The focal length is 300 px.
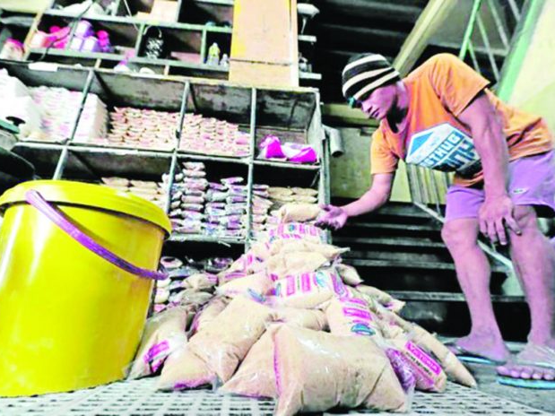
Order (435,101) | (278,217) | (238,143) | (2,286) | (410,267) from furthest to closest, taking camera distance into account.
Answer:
(238,143), (410,267), (278,217), (435,101), (2,286)

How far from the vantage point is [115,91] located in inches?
114

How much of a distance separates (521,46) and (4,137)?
3.71 meters

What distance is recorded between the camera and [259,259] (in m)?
1.55

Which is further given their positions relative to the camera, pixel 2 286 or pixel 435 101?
pixel 435 101

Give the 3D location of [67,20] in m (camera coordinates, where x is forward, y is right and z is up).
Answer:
(3.30, -2.34, 2.09)

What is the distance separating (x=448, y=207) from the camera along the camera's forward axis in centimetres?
170

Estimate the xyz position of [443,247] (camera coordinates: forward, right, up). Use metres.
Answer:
(2.69, 1.47, -0.35)

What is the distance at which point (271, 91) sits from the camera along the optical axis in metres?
2.85

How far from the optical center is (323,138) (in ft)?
9.04

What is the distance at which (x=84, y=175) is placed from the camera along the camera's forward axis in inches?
108

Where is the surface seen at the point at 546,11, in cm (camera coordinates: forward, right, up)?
(256, 224, 164)

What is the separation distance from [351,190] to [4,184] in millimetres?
4487

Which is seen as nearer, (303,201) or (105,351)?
(105,351)

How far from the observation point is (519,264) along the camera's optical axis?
3.95 feet

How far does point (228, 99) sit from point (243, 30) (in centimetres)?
103

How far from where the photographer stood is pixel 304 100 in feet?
9.80

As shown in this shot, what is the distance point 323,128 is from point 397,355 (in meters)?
2.33

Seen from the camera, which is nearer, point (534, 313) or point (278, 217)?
point (534, 313)

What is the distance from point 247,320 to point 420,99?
1.28 m

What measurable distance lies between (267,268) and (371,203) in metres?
0.76

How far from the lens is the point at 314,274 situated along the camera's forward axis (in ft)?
4.11

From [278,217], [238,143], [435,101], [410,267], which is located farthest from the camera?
[238,143]
